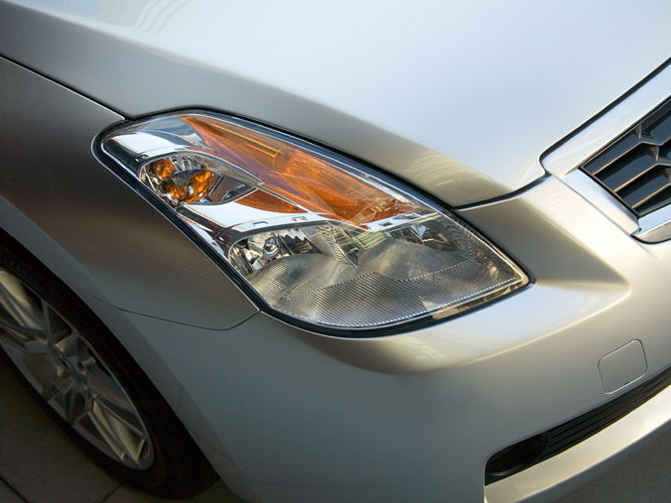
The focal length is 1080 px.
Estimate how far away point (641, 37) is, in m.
1.500
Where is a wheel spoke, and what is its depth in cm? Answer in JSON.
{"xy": [116, 435], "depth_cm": 186.2}
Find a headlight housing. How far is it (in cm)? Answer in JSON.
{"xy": [310, 225], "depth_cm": 139.8}
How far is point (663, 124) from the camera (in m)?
1.491
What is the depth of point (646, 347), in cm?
143.2
